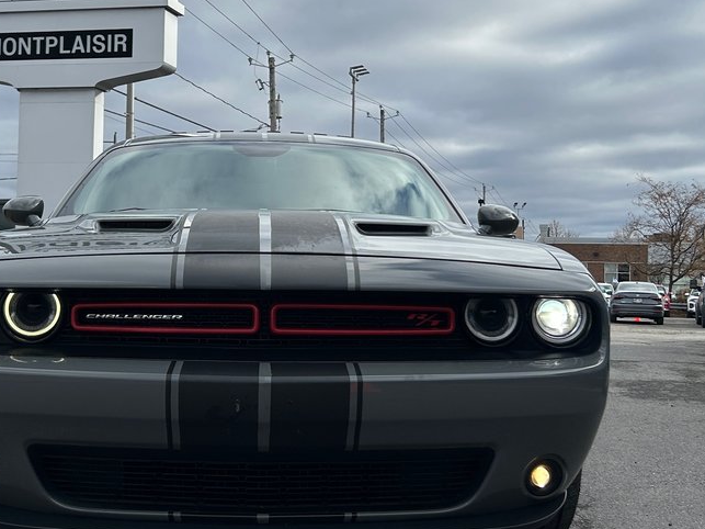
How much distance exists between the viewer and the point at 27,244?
286 cm

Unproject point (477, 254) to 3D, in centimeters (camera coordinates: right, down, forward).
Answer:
(37, -3, 287)

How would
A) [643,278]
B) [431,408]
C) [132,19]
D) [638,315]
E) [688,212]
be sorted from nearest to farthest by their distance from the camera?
[431,408] → [132,19] → [638,315] → [688,212] → [643,278]

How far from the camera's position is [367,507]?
8.57 ft

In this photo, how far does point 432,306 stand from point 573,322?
1.44 ft

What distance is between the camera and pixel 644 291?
1248 inches

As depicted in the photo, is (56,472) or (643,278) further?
(643,278)

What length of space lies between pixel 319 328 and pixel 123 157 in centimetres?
204

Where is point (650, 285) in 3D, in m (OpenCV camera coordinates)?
(10.20, 0.71, 33.35)

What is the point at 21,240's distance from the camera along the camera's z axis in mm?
2951

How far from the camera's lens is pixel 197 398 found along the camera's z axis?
7.94 ft

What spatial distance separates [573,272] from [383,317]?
2.03 ft

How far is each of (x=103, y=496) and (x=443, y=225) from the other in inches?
62.1

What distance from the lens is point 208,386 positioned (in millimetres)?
2422

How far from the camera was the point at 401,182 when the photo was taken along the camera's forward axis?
13.7 feet

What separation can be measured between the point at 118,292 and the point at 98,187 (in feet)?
5.31

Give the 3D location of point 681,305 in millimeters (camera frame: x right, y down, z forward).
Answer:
(18110, 2223, 53859)

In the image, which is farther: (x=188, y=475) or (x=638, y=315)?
(x=638, y=315)

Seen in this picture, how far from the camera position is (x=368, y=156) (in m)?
4.35

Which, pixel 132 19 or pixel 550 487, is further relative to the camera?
pixel 132 19

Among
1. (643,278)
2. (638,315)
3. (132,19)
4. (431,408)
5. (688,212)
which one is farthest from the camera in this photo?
(643,278)

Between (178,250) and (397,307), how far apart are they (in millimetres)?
629

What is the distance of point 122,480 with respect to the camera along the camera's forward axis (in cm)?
258
